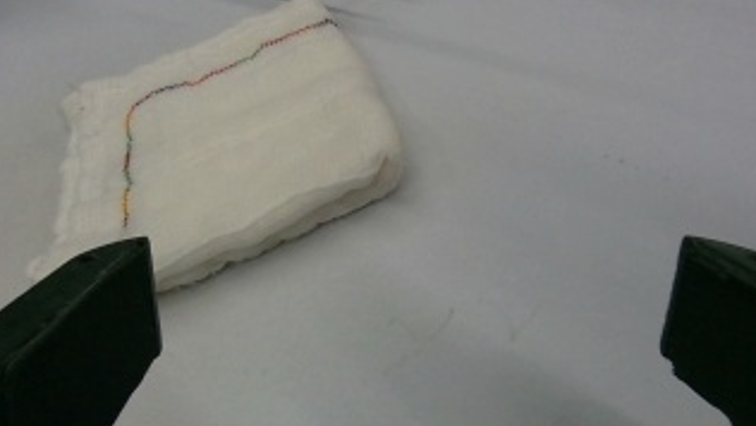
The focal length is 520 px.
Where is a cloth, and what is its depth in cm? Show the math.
Location: (230, 156)
Edges: (56, 218), (377, 84)
Size in pixels = √((377 - 56)² + (218 - 84)²) = 348 px
Actual size ≈ 13.5 cm
Depth = focal length × actual size / size in pixels = 520 × 13.5 / 348 = 20.2 cm
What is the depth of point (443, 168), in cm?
19.2
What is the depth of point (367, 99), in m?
0.200
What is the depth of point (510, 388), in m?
0.136
